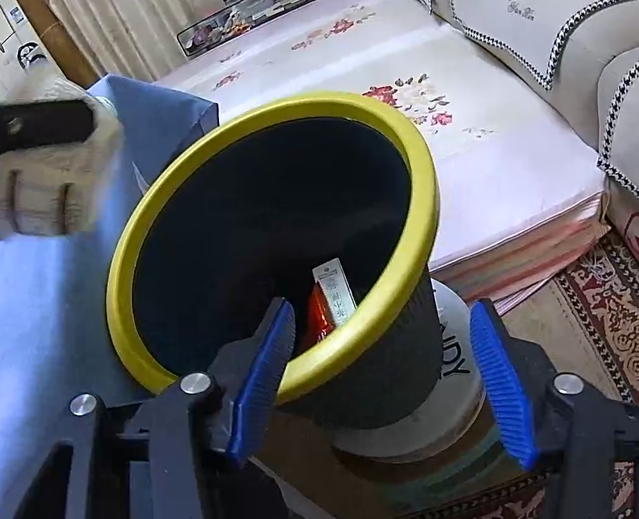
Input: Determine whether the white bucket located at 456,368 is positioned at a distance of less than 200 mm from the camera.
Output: no
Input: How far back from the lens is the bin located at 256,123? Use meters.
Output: 0.300 m
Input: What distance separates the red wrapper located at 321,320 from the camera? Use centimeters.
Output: 37.2 cm
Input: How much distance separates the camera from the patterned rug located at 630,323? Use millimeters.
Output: 629 mm
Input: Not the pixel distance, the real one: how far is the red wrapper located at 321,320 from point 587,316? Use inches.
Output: 25.2 in
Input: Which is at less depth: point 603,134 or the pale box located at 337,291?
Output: the pale box located at 337,291
